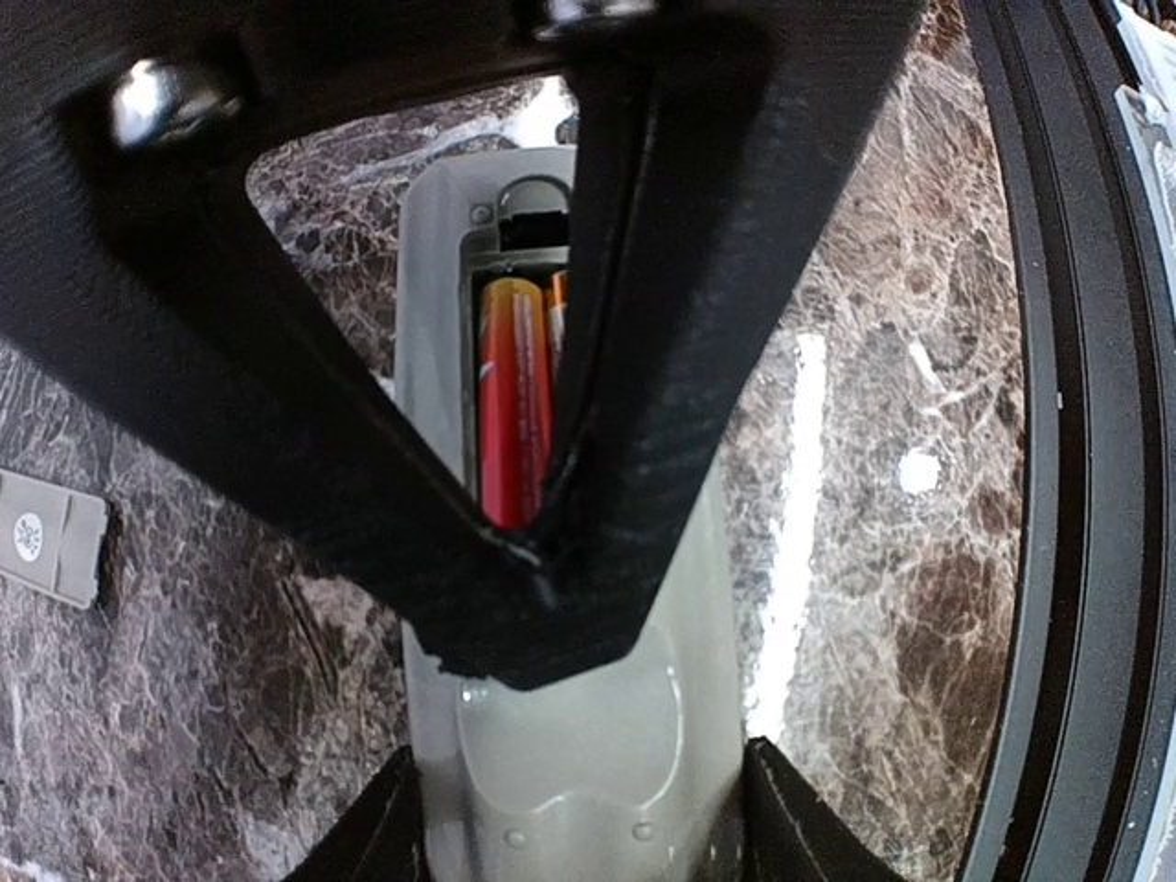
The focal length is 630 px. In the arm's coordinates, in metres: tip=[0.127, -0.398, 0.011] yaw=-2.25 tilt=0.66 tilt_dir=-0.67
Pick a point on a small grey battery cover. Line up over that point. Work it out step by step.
Small grey battery cover: pixel (50, 524)
Spot straight below the gripper: (587, 777)
Error right in the image ≈ -0.116 m
Error up in the image ≈ 0.040 m
Image right, in the arm's axes = (cos(yaw), sin(yaw)) = (cos(-2.25), sin(-2.25)) = (-0.628, -0.778)
Image up, in the arm's axes = (-sin(yaw), cos(yaw)) = (0.778, -0.628)
Move = error right · image right + error up · image up = -0.116 · (-0.628, -0.778) + 0.040 · (0.778, -0.628) = (0.104, 0.065) m
Goal = tip + move = (0.127, -0.398) + (0.104, 0.065) = (0.231, -0.333) m
Distance to move = √(0.104² + 0.065²) = 0.123 m
Lined up to begin with (within 0.02 m)? 0.123 ≥ 0.02, so no
